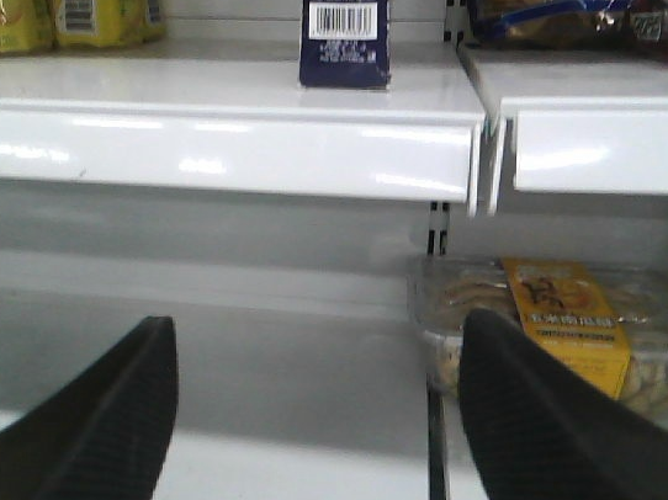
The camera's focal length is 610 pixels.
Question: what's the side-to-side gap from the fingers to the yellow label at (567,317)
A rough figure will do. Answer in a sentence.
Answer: I need to move sideways to line up with the yellow label at (567,317), and the move is 20 cm to the right.

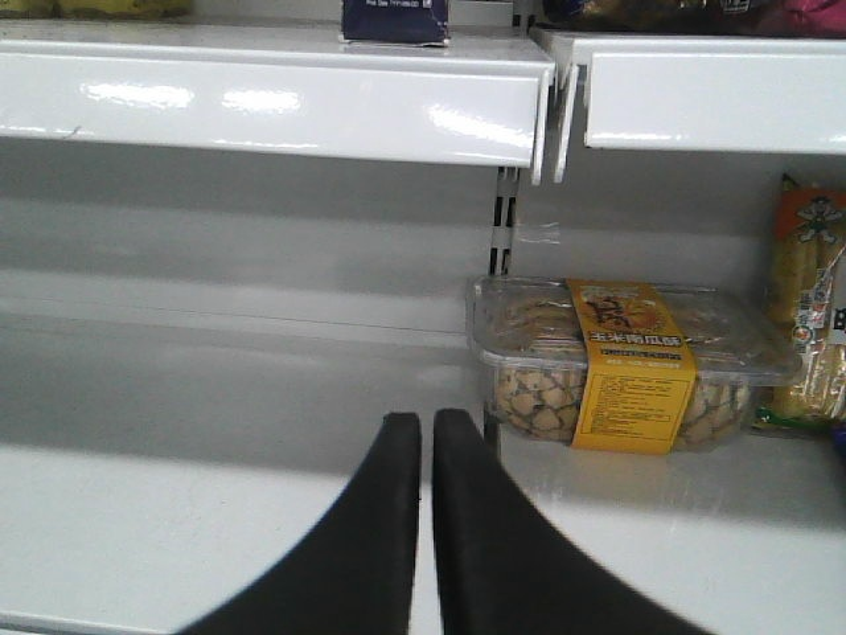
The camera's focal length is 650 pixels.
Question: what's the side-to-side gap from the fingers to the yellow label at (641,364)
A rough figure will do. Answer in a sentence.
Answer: I need to move sideways to line up with the yellow label at (641,364), and the move is 16 cm to the right.

